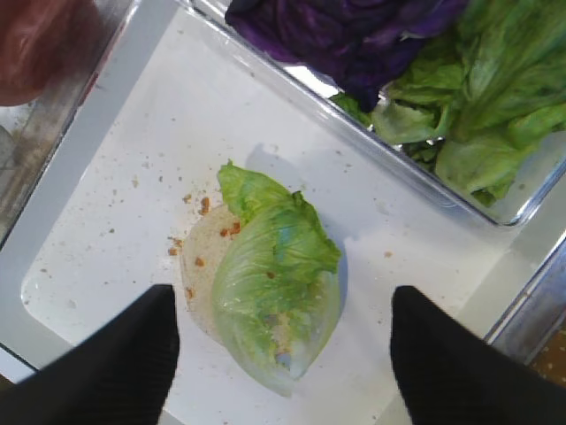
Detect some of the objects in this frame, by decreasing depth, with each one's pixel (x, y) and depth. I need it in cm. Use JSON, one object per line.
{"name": "clear rectangular container", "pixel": [32, 132], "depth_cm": 26.5}
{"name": "white tray", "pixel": [201, 101], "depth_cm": 25.7}
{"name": "round tortilla", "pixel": [209, 241], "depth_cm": 25.5}
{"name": "clear rectangular container", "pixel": [543, 169], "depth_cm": 23.9}
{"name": "green lettuce leaf", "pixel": [349, 105], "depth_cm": 23.8}
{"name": "green lettuce leaf", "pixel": [424, 154], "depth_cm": 23.1}
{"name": "clear rectangular container", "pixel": [537, 313], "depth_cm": 23.1}
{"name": "green lettuce leaf", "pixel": [276, 295], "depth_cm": 22.5}
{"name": "green lettuce leaf", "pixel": [481, 96], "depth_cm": 21.8}
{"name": "purple cabbage", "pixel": [364, 46], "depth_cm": 21.2}
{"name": "red tomato", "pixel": [42, 42], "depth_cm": 20.3}

